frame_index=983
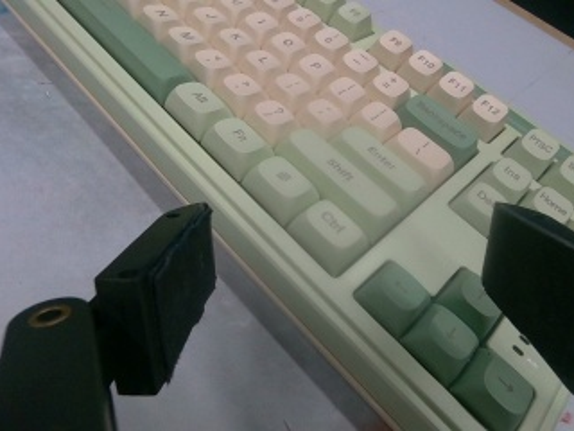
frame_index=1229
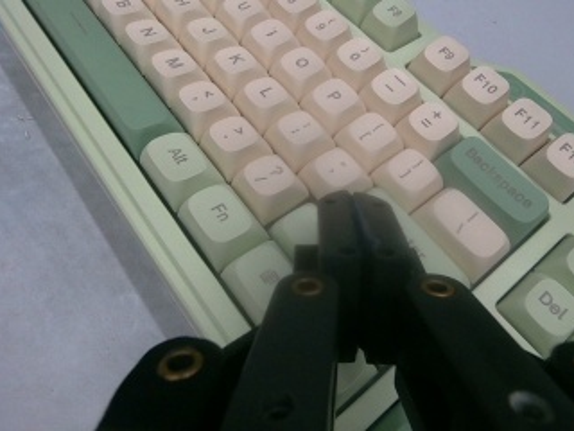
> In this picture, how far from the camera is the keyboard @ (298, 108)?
About 0.134 m
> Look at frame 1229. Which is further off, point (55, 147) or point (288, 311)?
Point (55, 147)
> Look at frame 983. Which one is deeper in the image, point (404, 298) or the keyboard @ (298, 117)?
The keyboard @ (298, 117)
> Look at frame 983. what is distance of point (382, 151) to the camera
About 0.148 m
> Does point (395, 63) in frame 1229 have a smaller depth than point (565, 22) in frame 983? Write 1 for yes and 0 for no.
1
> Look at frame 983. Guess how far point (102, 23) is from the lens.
About 0.167 m
